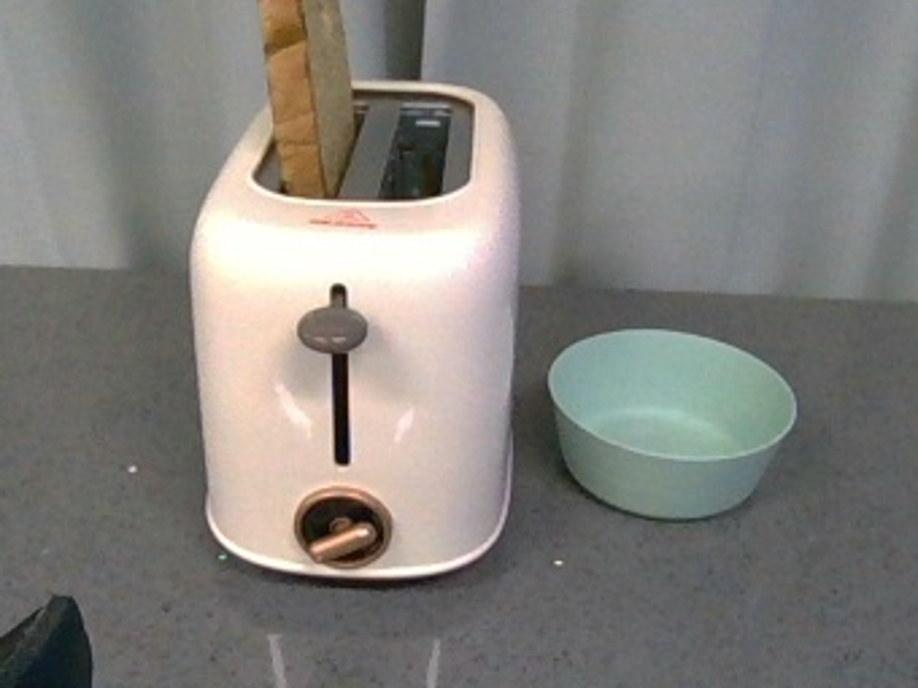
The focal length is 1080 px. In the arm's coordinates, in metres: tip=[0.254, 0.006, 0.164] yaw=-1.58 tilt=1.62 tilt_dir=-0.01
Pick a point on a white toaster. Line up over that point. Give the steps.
White toaster: at (355, 362)
Where the gripper would land: below the image
Error right in the image ≈ -0.026 m
Error up in the image ≈ 0.280 m
Image right, in the arm's axes = (cos(yaw), sin(yaw)) = (cos(-1.58), sin(-1.58)) = (-0.009, -1.000)
Image up, in the arm's axes = (-sin(yaw), cos(yaw)) = (1.000, -0.009)
Move = error right · image right + error up · image up = -0.026 · (-0.009, -1.000) + 0.280 · (1.000, -0.009) = (0.280, 0.023) m
Goal = tip + move = (0.254, 0.006) + (0.280, 0.023) = (0.534, 0.029) m
Length of the move = √(0.280² + 0.023²) = 0.281 m
Lined up before moving (within 0.02 m)? 0.281 ≥ 0.02, so no
